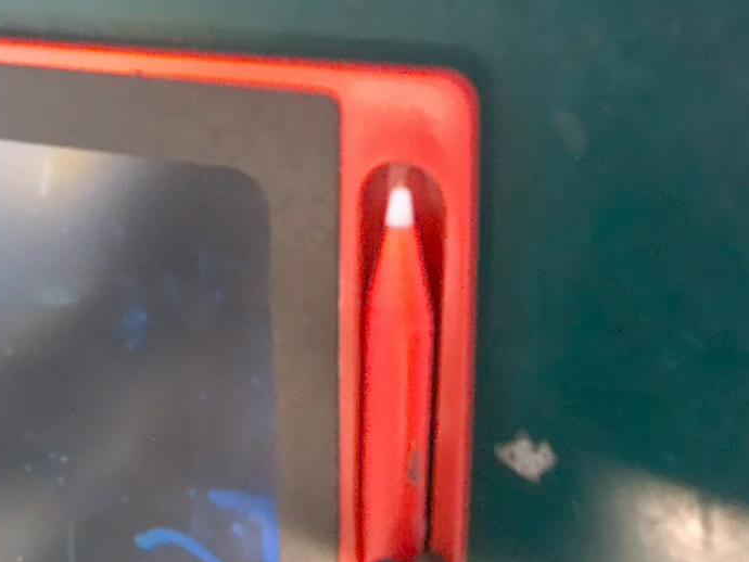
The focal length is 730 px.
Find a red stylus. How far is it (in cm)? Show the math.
Location: (401, 299)
Edges: (393, 557), (402, 185)
Size in the image = √((402 − 393)² + (557 − 185)²) = 372 px
Real size ≈ 4.6 cm
Depth = focal length × real size / size in the image = 730 × 4.6 / 372 = 9.0 cm
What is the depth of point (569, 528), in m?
0.09
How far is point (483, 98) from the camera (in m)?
0.08
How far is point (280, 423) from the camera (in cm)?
9.6
